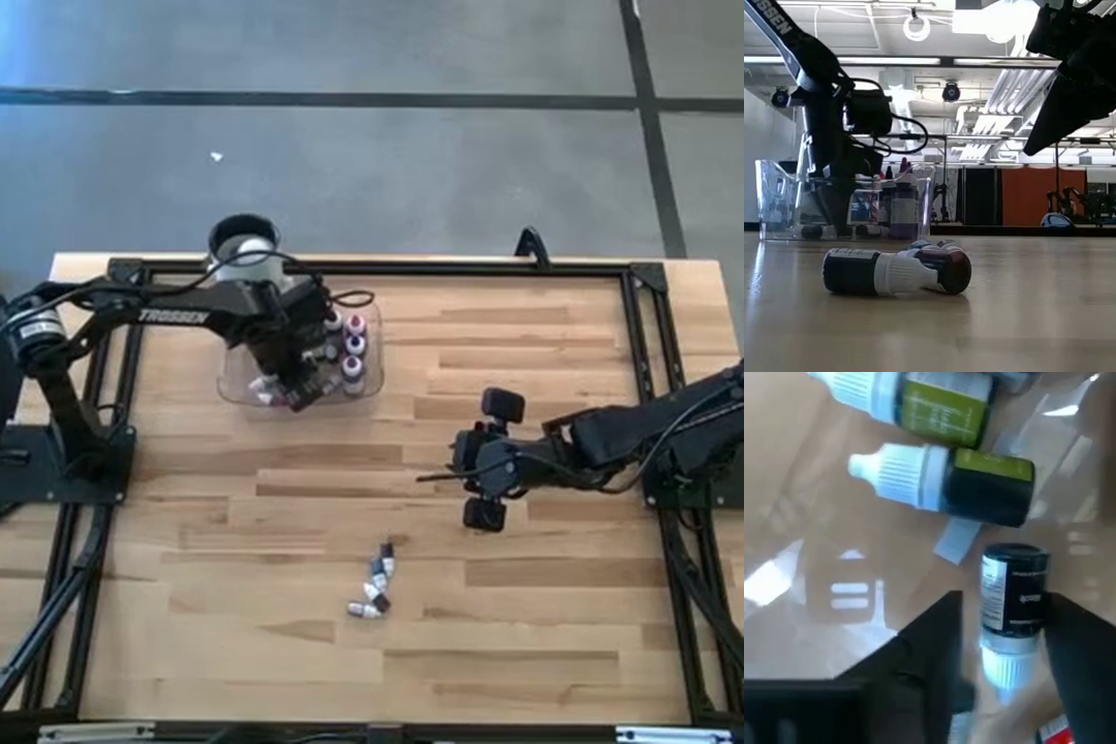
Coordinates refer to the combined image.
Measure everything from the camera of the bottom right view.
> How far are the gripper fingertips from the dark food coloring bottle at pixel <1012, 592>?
0.7 in.
